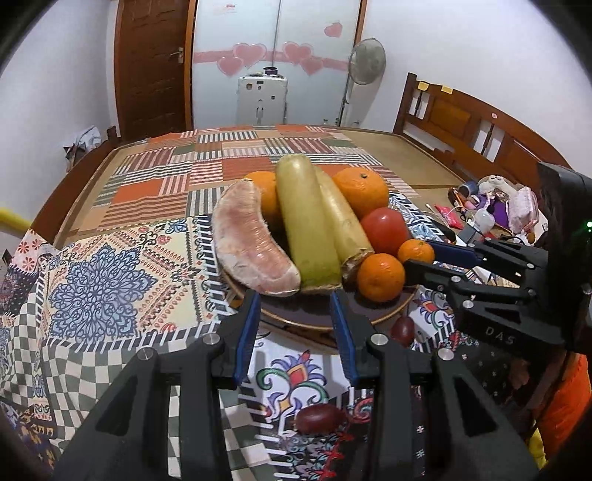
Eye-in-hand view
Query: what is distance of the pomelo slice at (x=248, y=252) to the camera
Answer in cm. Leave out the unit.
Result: 15.9
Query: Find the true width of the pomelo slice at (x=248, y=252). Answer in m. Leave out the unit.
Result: 0.045
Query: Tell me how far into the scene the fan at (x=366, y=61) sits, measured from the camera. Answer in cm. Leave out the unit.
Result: 126.2
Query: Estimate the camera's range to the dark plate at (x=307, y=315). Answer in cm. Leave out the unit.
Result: 15.2
